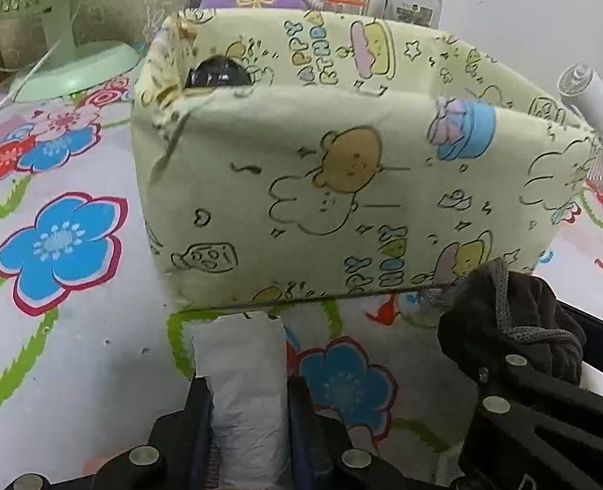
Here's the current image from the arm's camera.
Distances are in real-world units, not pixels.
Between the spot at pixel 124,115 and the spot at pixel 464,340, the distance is 311 mm.
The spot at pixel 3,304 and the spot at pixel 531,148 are 247 mm apart.
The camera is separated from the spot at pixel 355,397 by 142 mm.
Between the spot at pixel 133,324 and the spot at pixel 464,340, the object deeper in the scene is the spot at pixel 133,324.
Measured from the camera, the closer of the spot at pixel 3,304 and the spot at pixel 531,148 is the spot at pixel 531,148.
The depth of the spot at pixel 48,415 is 115 mm.
